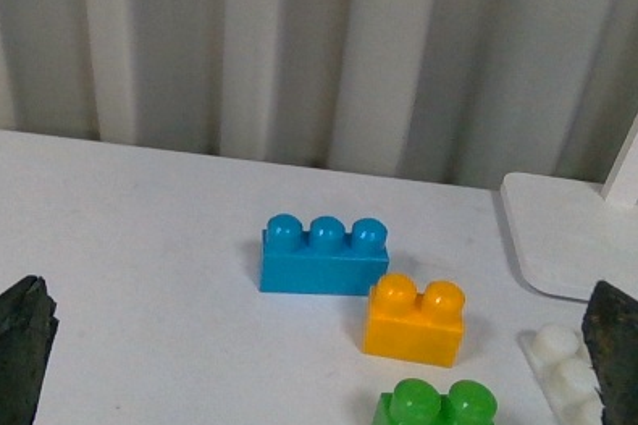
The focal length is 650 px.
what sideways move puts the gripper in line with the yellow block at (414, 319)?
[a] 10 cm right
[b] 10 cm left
a
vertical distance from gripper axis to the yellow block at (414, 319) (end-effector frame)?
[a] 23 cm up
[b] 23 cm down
b
